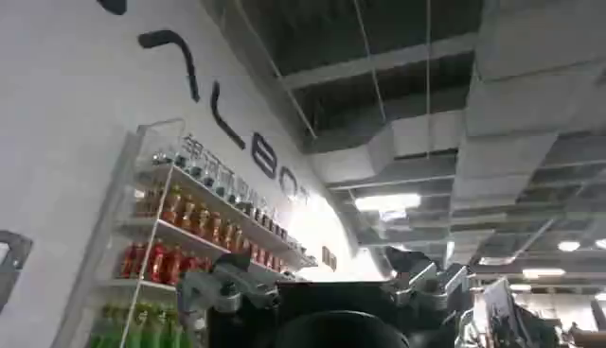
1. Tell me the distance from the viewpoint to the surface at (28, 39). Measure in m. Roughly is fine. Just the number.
0.24
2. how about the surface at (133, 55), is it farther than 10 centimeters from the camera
Yes
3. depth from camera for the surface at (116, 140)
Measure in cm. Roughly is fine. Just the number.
30
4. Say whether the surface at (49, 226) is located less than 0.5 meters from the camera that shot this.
Yes
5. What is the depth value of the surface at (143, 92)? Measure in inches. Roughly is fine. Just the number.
14
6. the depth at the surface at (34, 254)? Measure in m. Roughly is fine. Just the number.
0.23
